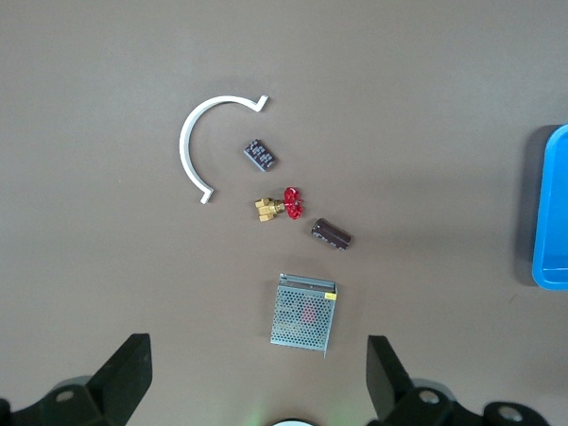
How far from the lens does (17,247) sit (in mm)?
667

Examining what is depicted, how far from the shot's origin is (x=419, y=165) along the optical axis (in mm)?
592

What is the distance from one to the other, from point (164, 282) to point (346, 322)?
33.7 centimetres

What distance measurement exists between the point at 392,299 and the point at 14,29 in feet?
2.531

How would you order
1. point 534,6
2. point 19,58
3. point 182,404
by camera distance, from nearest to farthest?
1. point 534,6
2. point 19,58
3. point 182,404

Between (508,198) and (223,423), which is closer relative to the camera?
(508,198)

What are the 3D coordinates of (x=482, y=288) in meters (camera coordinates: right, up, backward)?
(0.343, -0.131, -0.629)

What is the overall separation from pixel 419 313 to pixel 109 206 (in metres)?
0.578

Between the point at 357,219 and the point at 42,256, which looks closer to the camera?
the point at 357,219

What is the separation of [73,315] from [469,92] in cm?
79.6

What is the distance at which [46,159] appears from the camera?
0.629 metres

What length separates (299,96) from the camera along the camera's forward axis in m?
0.582

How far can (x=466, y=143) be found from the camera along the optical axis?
580mm

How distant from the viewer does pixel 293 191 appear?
583 mm

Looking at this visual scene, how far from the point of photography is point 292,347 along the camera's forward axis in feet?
2.214

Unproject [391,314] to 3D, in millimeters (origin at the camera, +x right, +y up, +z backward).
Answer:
(192, -180, -649)

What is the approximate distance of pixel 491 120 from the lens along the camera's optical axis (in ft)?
1.873

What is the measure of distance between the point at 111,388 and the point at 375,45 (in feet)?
1.886

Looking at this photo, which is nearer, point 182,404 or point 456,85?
point 456,85

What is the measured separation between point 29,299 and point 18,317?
48 mm

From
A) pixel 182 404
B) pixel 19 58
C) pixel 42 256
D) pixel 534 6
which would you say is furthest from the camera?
pixel 182 404

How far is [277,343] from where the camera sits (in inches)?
25.22

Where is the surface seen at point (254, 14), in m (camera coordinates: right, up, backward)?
(-0.045, 0.303, -0.560)
